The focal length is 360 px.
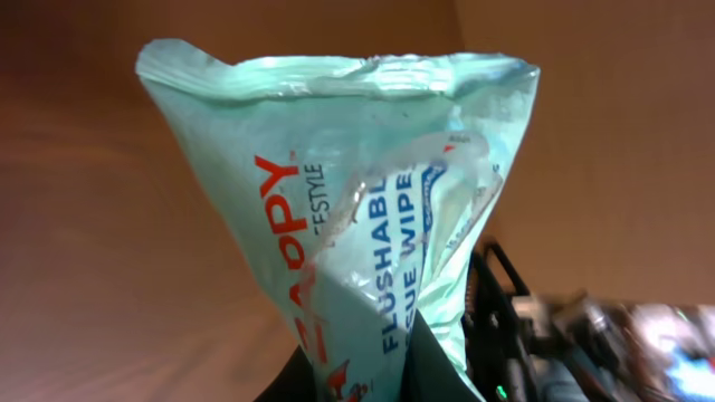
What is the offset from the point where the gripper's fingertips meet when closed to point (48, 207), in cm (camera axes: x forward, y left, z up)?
(15.7, 21.8, 3.0)

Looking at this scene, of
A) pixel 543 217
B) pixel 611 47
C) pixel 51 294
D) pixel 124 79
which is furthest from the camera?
pixel 543 217

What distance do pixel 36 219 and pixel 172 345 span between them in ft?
0.461

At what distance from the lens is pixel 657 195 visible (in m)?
0.667

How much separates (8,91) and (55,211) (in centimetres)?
8.5

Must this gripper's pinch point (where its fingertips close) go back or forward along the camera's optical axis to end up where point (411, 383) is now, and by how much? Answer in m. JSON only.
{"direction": "back", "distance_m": 0.035}

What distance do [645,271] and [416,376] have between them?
860 mm

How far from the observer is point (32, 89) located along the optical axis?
251mm

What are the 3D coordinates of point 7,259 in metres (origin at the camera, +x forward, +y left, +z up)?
(0.234, 0.230, -0.038)

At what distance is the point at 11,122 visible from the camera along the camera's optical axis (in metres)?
0.241

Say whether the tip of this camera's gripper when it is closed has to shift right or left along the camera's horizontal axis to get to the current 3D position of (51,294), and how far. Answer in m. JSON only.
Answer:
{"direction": "left", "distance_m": 0.213}

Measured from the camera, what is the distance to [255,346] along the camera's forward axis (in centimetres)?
36.5

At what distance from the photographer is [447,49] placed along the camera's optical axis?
2.545 feet

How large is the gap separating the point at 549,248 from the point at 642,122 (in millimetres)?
307

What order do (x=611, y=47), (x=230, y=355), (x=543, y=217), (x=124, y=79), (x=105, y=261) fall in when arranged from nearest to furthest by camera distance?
(x=105, y=261)
(x=124, y=79)
(x=230, y=355)
(x=611, y=47)
(x=543, y=217)

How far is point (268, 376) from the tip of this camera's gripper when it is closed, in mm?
331

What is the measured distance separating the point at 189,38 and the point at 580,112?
0.692 metres

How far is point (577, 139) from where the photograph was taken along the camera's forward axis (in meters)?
0.717

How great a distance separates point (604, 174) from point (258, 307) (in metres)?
0.693

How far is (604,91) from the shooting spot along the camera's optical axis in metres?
0.669

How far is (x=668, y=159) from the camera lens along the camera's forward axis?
644 millimetres

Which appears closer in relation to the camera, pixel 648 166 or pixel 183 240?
pixel 183 240

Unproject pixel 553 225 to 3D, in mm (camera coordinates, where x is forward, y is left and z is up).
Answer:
(786, -422, -51)

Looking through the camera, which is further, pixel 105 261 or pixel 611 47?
pixel 611 47

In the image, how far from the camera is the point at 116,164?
286mm

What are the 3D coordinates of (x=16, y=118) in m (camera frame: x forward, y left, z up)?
(0.243, 0.233, 0.056)

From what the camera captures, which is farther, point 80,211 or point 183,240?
point 183,240
